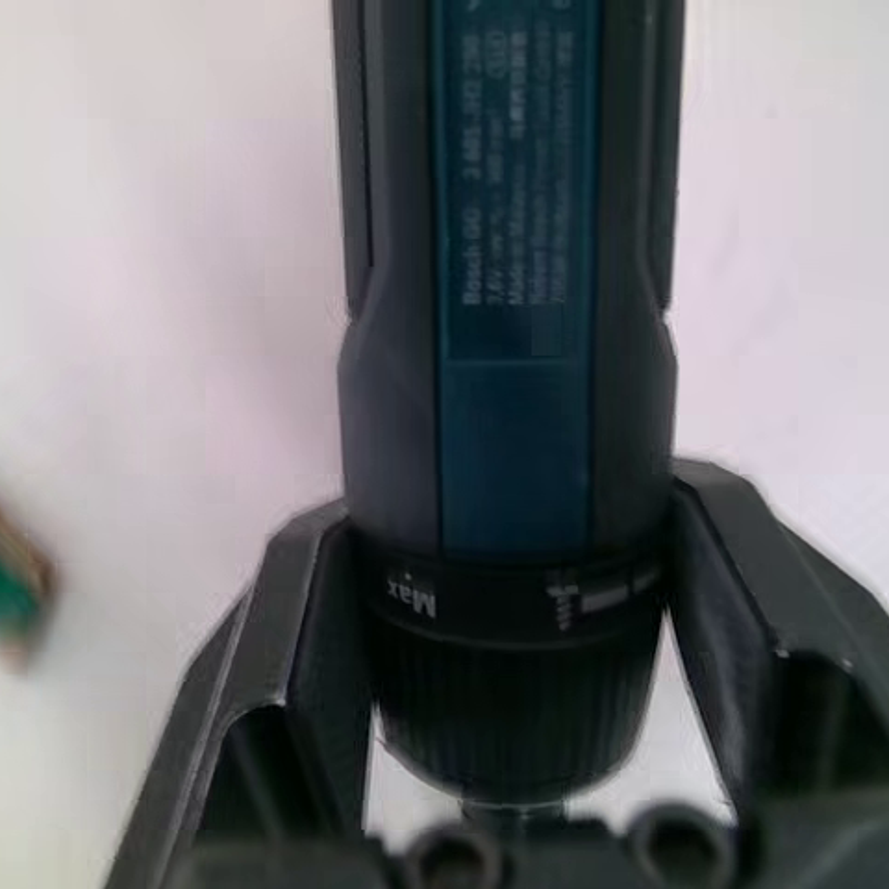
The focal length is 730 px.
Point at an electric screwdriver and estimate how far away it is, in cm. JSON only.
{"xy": [510, 125], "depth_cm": 6.1}
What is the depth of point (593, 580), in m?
0.073
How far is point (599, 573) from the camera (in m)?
0.073
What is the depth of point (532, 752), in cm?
8.1
